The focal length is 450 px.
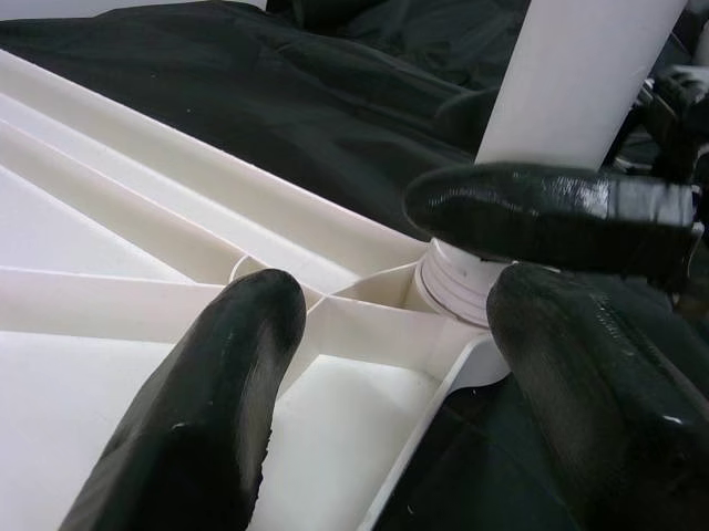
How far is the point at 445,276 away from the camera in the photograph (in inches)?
6.38

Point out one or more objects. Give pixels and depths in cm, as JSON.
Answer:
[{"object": "leg", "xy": [454, 282], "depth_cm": 16.0}]

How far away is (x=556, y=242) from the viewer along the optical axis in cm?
11.3

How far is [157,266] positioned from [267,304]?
0.486ft

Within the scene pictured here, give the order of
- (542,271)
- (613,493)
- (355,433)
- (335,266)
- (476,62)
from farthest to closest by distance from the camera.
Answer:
1. (476,62)
2. (335,266)
3. (355,433)
4. (542,271)
5. (613,493)

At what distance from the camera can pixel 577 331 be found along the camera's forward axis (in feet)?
0.226

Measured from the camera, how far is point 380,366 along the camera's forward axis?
0.602ft

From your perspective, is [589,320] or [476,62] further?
[476,62]

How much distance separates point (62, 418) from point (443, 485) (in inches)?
5.25

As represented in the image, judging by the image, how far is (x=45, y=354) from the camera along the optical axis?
165 millimetres

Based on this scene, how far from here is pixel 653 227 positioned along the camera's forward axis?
11.1 centimetres

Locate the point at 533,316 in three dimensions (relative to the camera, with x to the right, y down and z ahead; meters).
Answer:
(0.032, 0.010, 0.081)

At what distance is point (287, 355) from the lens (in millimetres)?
91

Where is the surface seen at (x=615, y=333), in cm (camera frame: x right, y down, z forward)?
(3.8, 1.0, 6.7)

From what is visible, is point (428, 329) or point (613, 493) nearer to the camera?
point (613, 493)

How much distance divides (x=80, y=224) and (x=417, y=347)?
6.99 inches

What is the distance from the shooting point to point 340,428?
0.525 ft
